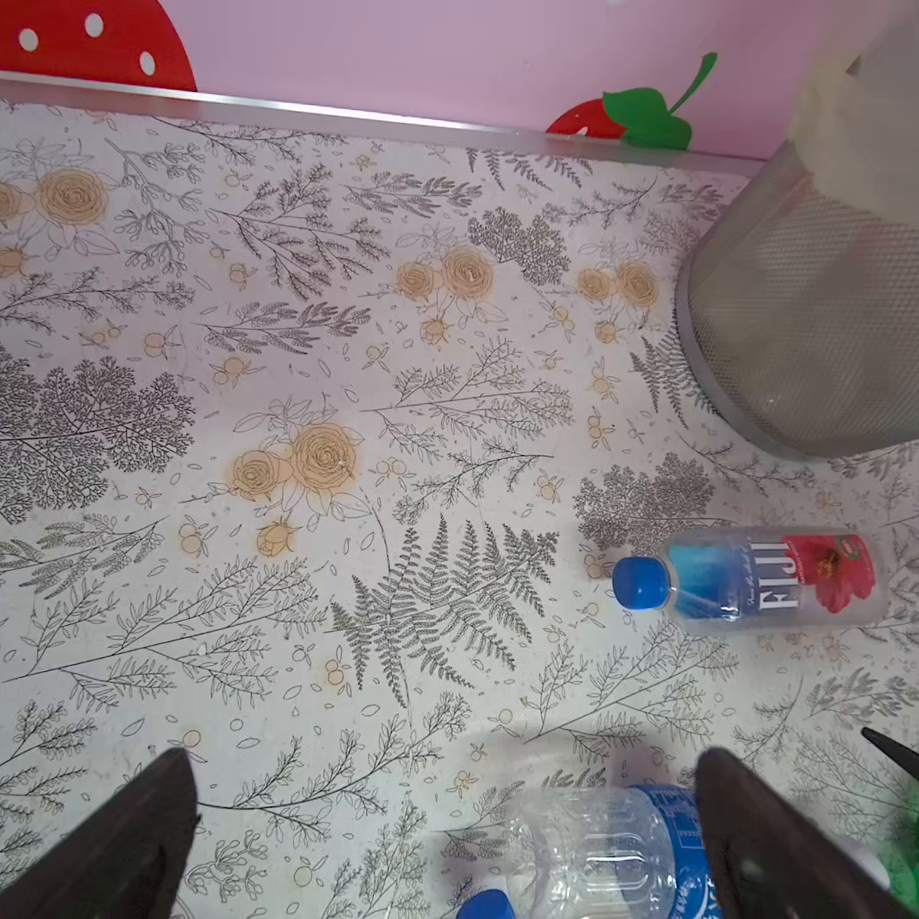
From the wrist camera view, how far is the bottle at (740,576) from the fingertips, in inches? Round it. -> 10 inches.
